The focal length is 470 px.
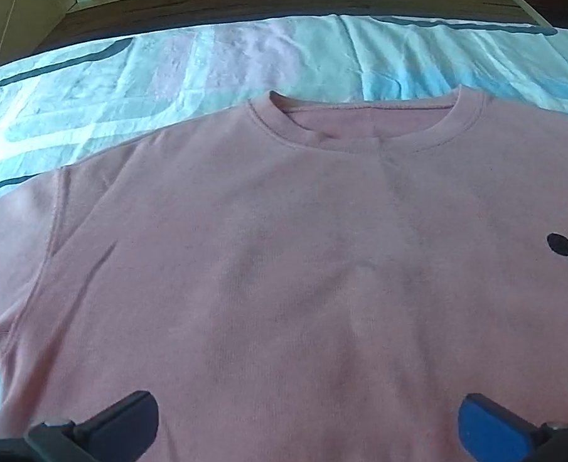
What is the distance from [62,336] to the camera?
0.857 ft

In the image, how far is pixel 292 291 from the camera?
267 mm

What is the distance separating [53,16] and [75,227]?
1.894m

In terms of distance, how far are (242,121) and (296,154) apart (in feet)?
0.208

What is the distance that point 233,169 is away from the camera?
13.61 inches

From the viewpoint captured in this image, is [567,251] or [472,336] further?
[567,251]

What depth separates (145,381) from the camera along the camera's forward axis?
0.237 metres

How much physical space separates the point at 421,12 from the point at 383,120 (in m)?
1.296

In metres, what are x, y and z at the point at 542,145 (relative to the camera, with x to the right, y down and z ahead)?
(0.208, -0.075, 0.336)

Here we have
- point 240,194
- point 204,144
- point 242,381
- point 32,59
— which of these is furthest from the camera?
point 32,59

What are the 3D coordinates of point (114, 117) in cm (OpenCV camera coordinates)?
(-16.5, -11.4, 42.7)

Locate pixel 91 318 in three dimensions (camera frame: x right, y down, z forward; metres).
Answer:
(-0.120, 0.051, 0.269)

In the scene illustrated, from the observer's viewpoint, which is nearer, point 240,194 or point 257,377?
point 257,377

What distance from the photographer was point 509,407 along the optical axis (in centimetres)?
20.5

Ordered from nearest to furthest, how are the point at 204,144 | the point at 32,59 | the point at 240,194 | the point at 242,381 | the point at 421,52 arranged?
1. the point at 242,381
2. the point at 240,194
3. the point at 204,144
4. the point at 421,52
5. the point at 32,59

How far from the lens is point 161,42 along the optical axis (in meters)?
0.531

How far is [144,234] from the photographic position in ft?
1.023

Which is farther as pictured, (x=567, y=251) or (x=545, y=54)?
(x=545, y=54)

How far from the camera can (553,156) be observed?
326 millimetres

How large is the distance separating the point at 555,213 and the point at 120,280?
0.297 metres

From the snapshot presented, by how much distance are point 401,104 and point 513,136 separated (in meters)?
0.098

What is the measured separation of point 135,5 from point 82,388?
1942 millimetres

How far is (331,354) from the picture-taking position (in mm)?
237
